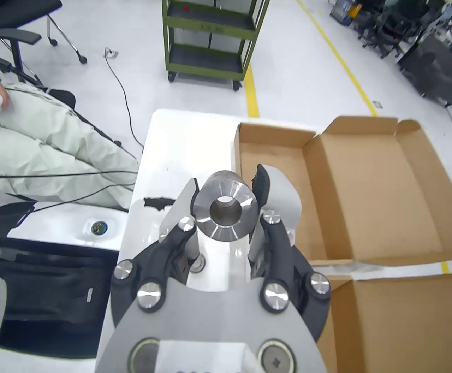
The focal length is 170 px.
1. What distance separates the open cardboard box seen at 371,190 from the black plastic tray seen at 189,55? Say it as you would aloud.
One hundred fifty-nine centimetres
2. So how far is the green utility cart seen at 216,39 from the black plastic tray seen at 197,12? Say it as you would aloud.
Thirty centimetres
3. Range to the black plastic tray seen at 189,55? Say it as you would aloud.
One hundred thirty-seven centimetres
